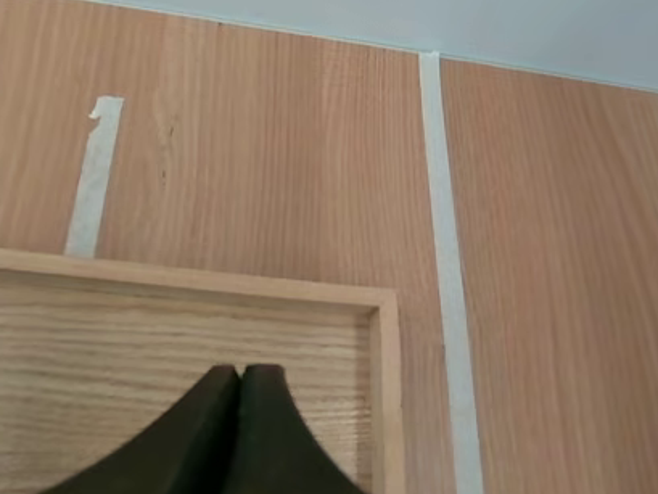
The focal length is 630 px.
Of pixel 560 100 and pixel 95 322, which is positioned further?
pixel 560 100

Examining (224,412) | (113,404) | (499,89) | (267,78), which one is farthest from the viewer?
(499,89)

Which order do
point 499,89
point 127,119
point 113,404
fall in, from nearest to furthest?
point 113,404 → point 127,119 → point 499,89

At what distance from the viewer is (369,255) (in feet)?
0.94

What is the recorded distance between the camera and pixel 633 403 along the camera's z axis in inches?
11.29

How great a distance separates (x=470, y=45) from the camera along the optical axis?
34.4 cm

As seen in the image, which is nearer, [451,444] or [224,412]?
[224,412]

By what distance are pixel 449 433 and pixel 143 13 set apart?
0.823ft

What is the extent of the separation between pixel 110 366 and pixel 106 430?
2.3 centimetres

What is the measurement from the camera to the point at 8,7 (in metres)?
0.30

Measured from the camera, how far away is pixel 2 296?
0.23 metres

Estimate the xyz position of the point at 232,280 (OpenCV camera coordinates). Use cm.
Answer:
(-3.7, 1.3, 24.2)

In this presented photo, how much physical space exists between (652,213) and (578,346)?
97 millimetres

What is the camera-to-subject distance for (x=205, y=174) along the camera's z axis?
0.28m

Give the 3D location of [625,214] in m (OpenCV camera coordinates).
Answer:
(0.156, -0.017, 0.331)

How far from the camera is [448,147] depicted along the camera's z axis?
0.32m

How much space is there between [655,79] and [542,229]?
0.14 m

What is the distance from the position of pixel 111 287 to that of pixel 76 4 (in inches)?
6.40

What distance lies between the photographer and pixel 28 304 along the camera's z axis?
23.5 centimetres

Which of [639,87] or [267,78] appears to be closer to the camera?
[267,78]

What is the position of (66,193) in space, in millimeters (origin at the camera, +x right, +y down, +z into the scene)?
(-114, -23, 266)

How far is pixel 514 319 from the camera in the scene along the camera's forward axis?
0.29 metres

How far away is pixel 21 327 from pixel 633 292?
0.911 ft
